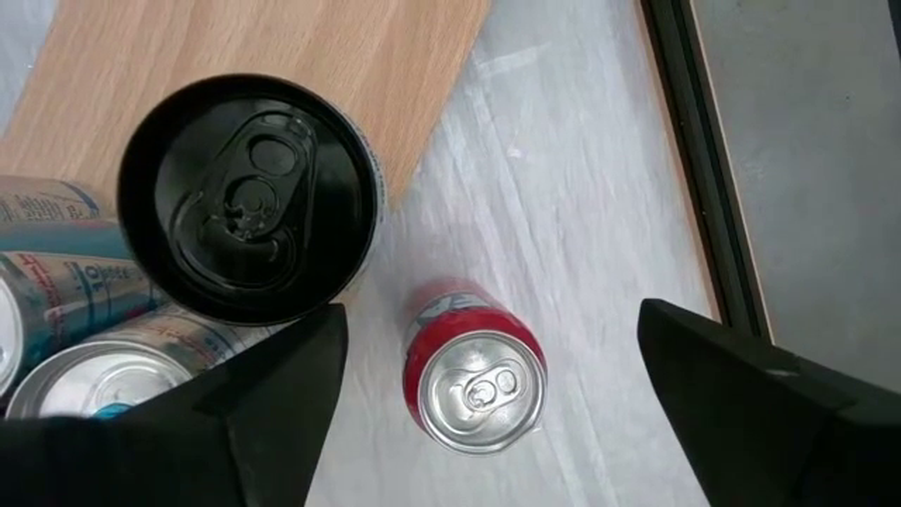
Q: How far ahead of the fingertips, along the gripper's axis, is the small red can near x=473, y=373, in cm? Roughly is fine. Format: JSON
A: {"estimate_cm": 7}
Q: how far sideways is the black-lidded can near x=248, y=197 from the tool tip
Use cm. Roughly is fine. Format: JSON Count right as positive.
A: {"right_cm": -6}
